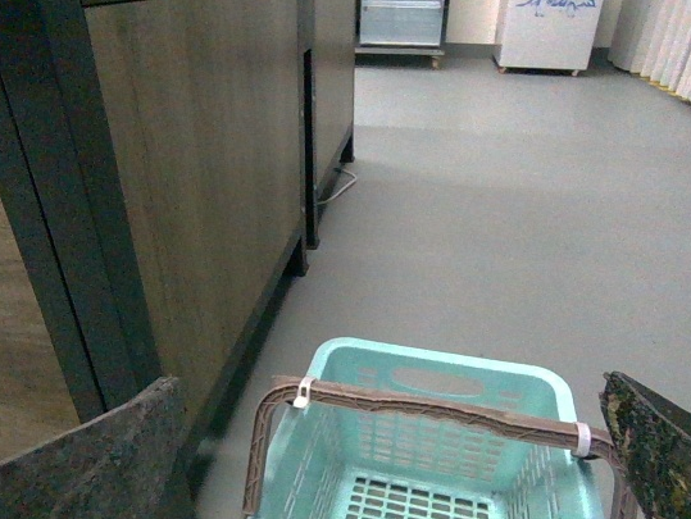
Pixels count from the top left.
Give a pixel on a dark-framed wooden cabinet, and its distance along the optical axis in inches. [157, 197], 17.3 in
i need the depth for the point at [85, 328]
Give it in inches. 15.4
